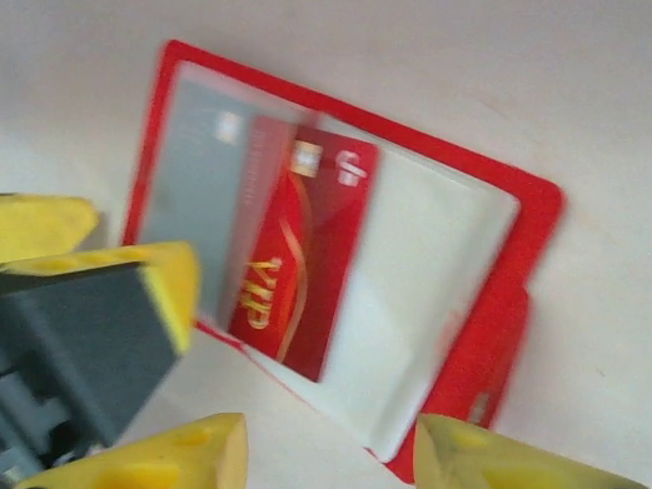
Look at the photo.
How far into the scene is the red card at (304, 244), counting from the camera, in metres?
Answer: roughly 0.175 m
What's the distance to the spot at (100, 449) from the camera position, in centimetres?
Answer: roughly 15.0 cm
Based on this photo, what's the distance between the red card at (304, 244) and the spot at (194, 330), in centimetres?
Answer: roughly 8.1 cm
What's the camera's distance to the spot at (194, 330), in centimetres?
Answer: roughly 22.2 cm
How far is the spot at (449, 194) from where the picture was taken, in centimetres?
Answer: roughly 15.2 cm
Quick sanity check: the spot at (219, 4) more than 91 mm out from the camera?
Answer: yes
